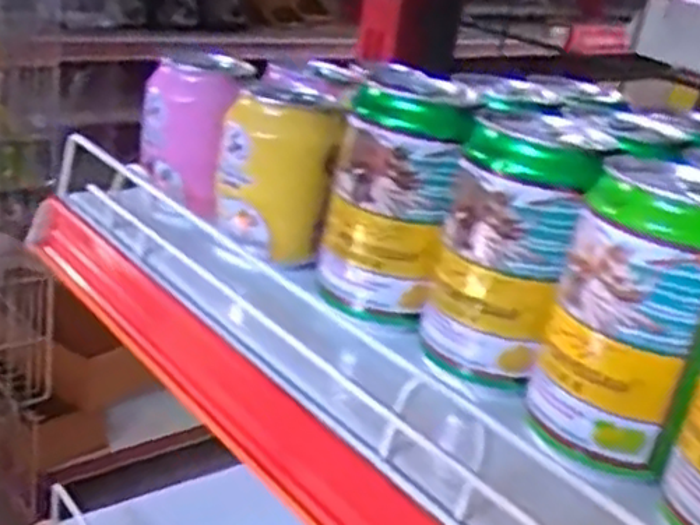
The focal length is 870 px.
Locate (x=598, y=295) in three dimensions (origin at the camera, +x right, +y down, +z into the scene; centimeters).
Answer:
(9.1, 1.2, 32.2)

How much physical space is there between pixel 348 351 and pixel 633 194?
0.574ft

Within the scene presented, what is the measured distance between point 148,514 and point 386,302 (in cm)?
33.8

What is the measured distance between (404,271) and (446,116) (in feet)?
0.24

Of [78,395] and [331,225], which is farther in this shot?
[78,395]

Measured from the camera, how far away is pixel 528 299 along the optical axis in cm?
36.6

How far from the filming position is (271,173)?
0.46 metres

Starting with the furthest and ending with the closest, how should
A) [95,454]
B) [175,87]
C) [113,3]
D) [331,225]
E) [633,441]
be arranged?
[95,454], [113,3], [175,87], [331,225], [633,441]

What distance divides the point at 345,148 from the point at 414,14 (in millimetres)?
243

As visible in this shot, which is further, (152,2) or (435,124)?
(152,2)

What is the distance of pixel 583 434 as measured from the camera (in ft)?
1.10

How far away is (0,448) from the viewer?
1.28 metres

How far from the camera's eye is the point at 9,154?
3.670ft

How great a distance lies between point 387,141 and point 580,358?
0.13 m

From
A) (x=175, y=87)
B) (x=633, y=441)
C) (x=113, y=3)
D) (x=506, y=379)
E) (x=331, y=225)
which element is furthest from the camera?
(x=113, y=3)

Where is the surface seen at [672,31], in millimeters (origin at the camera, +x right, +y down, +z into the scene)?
(191, -137, 521)

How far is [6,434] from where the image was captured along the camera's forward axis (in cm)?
127.5

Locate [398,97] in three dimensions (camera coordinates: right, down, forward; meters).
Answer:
(0.022, -0.075, 0.396)

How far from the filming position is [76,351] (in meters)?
1.37

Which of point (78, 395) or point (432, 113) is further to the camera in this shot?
point (78, 395)

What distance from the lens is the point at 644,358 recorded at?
0.32m

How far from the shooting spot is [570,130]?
1.240 ft

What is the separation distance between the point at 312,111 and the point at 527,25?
150.9 cm
